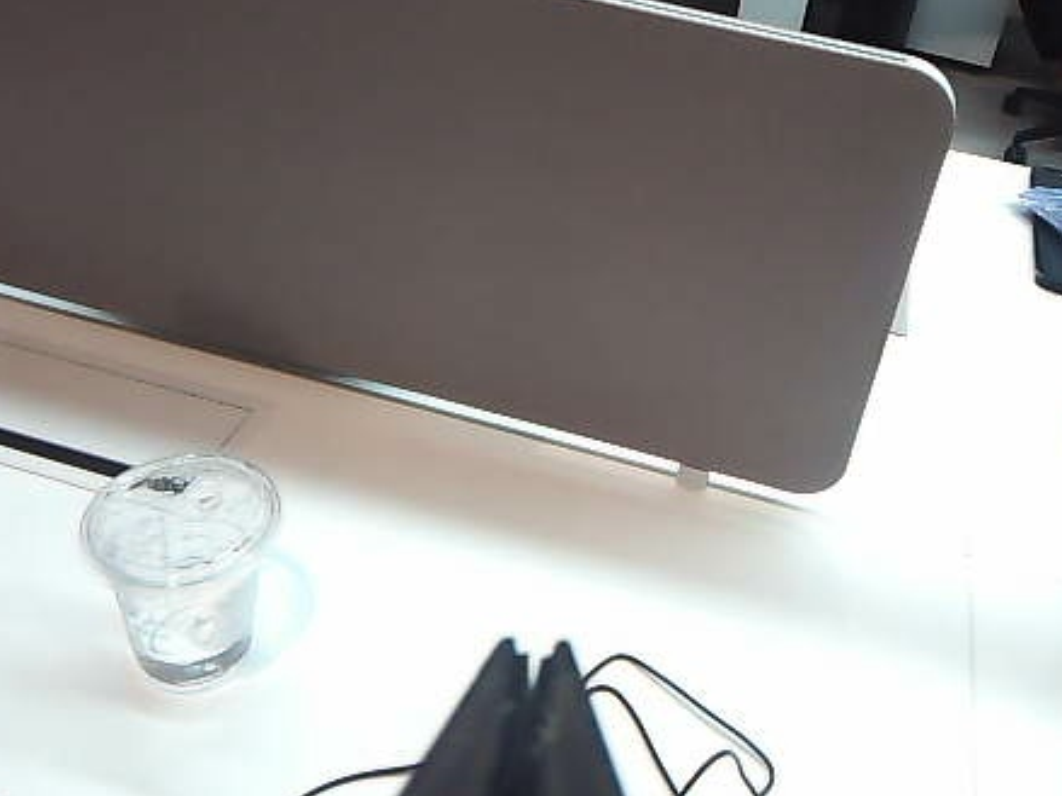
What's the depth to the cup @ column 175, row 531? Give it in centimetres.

About 56.2 centimetres from the camera.

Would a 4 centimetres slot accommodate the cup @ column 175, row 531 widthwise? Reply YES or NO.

NO

